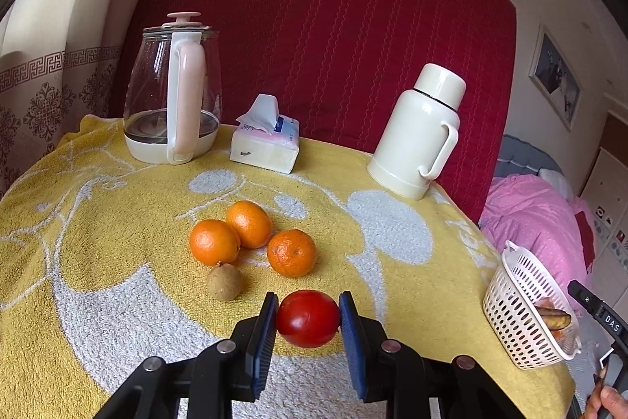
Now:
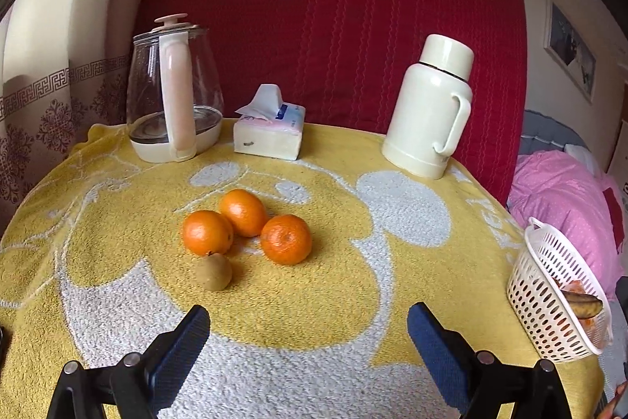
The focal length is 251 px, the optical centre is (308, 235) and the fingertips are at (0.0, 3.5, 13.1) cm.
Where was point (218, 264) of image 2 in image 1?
[231, 276]
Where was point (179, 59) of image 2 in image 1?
[194, 60]
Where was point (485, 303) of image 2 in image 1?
[465, 315]
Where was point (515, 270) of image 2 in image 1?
[492, 287]
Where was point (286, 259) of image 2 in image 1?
[294, 273]
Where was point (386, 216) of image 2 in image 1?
[376, 234]
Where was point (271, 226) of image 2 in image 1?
[280, 240]
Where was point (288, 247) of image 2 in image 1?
[296, 261]
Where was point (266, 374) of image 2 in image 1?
[281, 381]
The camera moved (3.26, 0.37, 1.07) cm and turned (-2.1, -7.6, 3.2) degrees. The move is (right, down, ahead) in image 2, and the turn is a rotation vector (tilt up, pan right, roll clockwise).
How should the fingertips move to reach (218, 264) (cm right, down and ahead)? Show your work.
Same point in image 1: (231, 276)
Lens distortion: small
Corrected for the turn = (231, 276) rotated by (2.1, 7.6, -3.2) degrees = (269, 269)
Disparity in x = 269 − 218 = 51 px
Pixels from centre = 269 − 308 = -39 px
Depth = (focal length × move right − pixels from centre × move ahead) ÷ disparity = (251 × 3.26 − (-39) × 1.07) ÷ 51 = (818.26 − (-41.73)) ÷ 51 = 859.99 ÷ 51 = 16.9 cm
Right of the camera ≈ -6.4 cm
Down from the camera ≈ 2.1 cm
Offset = (right, down, depth) − fingertips = (-6.4, 2.1, 16.9) − (0.0, 3.5, 13.1) = (-6.4, -1.4, 3.8) cm
Would the fingertips close on that exact spot? no
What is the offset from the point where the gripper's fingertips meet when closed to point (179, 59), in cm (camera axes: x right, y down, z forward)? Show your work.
Same point in image 1: (194, 60)
Lens distortion: too large to triangulate
Depth ≈ 18.0 cm
Right of the camera ≈ -12.9 cm
Down from the camera ≈ -17.6 cm
Offset = (right, down, depth) − fingertips = (-12.9, -17.6, 18.0) − (0.0, 3.5, 13.1) = (-12.9, -21.1, 4.9) cm
Would the fingertips close on that exact spot? no
